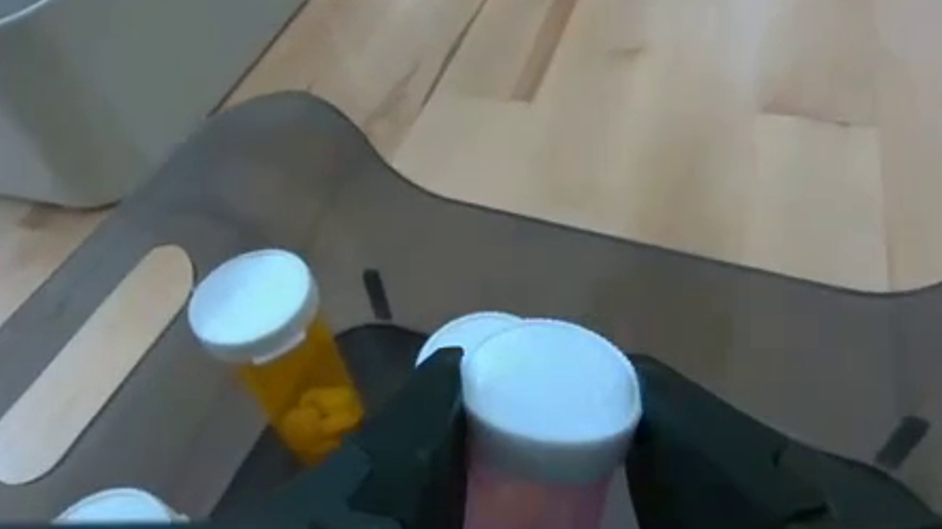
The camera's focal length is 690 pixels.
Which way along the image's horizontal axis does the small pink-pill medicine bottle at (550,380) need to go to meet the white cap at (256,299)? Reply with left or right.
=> left
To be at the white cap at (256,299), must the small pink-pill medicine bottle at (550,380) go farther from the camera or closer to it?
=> farther
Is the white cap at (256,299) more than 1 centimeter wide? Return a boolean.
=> True
